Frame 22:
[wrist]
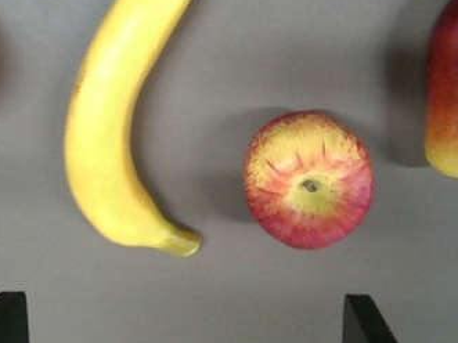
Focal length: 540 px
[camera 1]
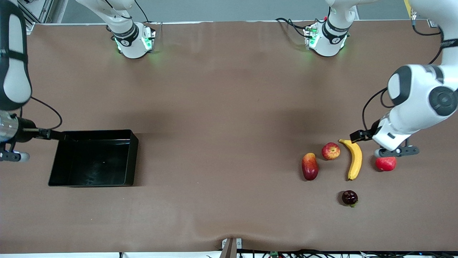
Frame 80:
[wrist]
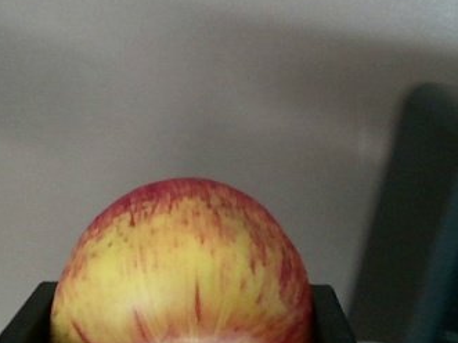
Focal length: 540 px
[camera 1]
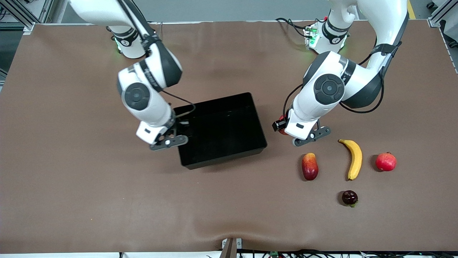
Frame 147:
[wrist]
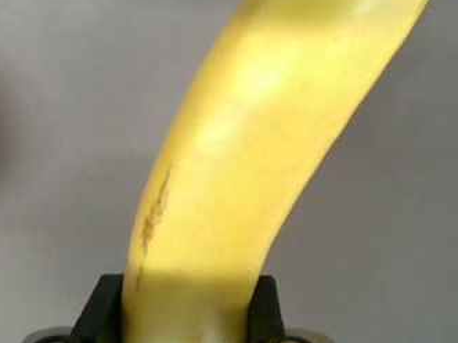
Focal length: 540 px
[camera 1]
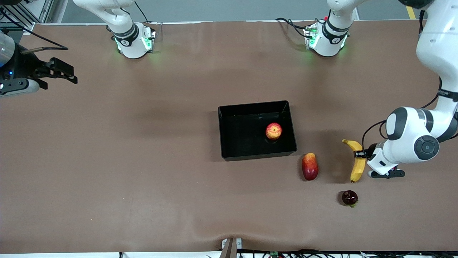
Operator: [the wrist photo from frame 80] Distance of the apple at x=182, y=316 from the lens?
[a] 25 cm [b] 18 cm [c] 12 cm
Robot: c
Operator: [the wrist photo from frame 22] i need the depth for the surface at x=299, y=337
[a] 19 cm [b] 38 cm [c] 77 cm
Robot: b
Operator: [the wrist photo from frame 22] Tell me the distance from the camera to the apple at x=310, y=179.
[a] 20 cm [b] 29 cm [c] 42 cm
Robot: b
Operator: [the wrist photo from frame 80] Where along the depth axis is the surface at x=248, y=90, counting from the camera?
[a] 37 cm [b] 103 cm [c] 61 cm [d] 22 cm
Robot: a
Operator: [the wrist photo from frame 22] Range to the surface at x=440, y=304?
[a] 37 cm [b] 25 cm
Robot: a
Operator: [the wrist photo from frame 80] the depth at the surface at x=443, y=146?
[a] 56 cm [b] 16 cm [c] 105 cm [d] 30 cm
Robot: d
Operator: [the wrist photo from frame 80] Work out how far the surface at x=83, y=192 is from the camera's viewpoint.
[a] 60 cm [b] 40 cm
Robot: b
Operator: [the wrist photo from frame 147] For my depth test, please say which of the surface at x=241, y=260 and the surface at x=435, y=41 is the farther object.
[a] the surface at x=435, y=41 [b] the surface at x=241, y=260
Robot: a
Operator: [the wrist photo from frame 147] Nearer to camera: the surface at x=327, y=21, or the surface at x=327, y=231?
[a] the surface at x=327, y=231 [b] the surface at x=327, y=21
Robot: b
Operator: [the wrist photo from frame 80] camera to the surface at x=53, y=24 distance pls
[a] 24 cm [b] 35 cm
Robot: b
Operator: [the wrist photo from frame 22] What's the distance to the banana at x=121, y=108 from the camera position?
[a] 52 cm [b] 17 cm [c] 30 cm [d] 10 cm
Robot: c
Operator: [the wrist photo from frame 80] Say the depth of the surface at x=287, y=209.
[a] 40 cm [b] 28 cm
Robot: a
